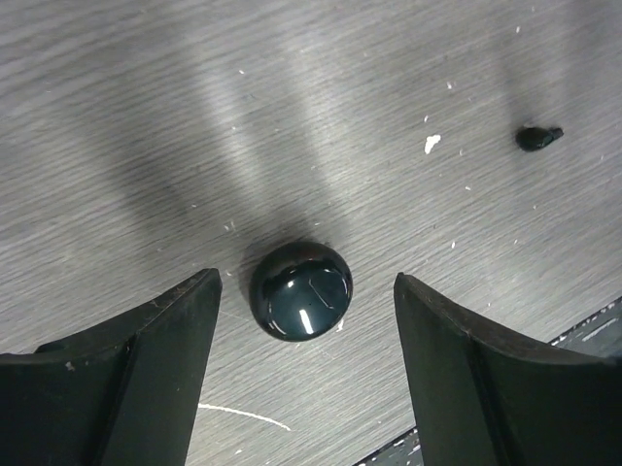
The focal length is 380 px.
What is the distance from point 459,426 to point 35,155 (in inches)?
6.06

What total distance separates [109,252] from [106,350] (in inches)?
3.65

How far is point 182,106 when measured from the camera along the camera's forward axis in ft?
0.466

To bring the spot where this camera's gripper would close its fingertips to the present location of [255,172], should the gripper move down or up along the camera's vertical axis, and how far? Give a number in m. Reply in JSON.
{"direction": "up", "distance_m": 0.043}

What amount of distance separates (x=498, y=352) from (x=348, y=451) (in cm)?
21.7

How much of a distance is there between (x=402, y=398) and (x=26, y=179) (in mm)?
236

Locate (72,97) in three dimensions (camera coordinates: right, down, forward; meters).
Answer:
(-0.081, -0.047, 0.129)

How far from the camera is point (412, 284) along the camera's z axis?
0.410 ft

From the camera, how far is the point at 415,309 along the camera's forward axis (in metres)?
0.118

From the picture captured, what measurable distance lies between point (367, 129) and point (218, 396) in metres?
0.152

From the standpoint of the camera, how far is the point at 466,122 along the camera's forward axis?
191 millimetres

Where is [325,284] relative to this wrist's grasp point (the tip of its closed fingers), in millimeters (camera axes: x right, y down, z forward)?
(9, 5, 21)

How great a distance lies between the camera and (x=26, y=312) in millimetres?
148

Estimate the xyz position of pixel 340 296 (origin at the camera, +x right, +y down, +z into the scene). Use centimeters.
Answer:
(1.4, 2.8, 17.6)

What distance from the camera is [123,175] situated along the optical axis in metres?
0.143

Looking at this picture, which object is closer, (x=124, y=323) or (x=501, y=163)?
(x=124, y=323)

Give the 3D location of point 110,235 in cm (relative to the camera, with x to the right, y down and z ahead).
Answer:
(-7.9, 0.0, 14.9)

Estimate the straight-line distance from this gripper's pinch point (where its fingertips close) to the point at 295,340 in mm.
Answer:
44

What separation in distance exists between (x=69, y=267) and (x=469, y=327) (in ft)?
0.474

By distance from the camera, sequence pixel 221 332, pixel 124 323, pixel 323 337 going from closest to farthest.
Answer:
pixel 124 323 < pixel 221 332 < pixel 323 337

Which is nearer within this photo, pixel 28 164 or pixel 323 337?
pixel 28 164

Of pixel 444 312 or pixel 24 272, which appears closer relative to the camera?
pixel 444 312

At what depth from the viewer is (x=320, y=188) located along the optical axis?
0.175m

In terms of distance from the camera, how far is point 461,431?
0.083 metres

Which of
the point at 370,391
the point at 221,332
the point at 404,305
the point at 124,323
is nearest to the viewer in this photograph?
the point at 124,323

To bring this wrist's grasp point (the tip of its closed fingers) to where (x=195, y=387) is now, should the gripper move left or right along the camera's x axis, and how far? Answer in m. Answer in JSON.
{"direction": "left", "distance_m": 0.034}

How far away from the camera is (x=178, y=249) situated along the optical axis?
0.161 m
